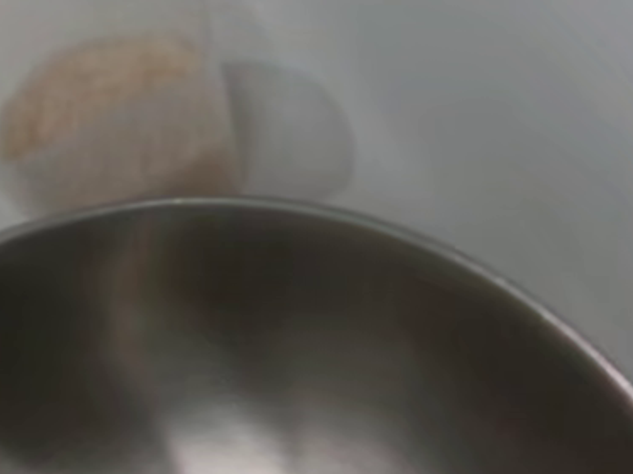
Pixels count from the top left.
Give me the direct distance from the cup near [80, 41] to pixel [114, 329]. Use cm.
About 7.5 cm.
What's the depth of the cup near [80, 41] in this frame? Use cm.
About 26.6 cm.
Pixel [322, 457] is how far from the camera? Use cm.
About 25.0 cm.
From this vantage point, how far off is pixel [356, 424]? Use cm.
About 24.6 cm.
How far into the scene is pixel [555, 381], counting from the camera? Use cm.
About 22.8 cm.
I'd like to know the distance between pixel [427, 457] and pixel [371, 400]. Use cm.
About 1.9 cm.
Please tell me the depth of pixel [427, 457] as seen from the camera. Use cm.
About 24.1 cm.
